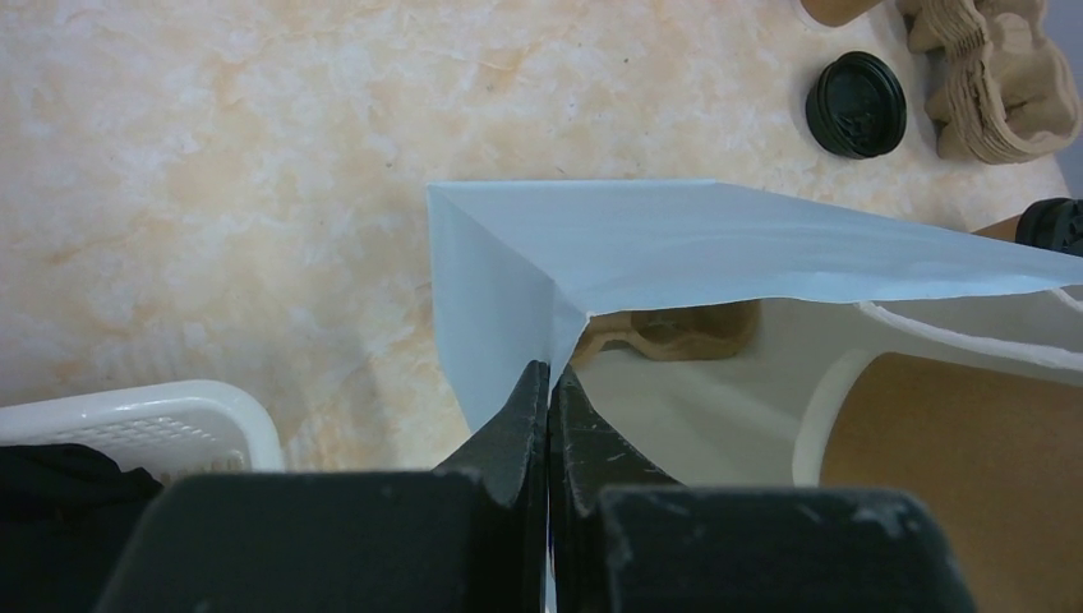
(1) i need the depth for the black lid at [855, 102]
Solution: 49.1 cm
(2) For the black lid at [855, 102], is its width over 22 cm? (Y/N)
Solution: N
